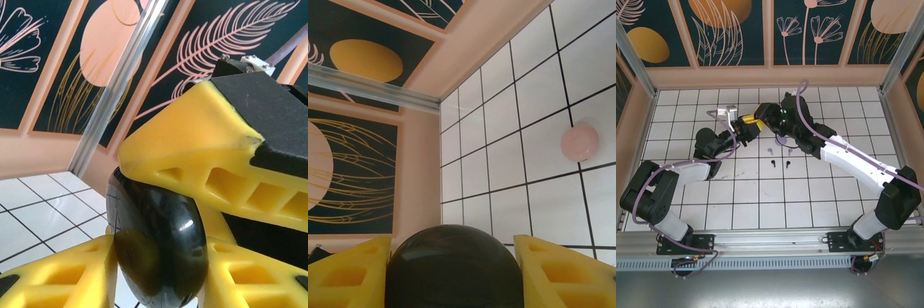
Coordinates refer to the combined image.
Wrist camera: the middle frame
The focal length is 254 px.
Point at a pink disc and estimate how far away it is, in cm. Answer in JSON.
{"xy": [579, 142], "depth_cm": 34.1}
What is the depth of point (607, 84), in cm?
33.3
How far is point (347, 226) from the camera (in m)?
0.621
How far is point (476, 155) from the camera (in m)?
0.570
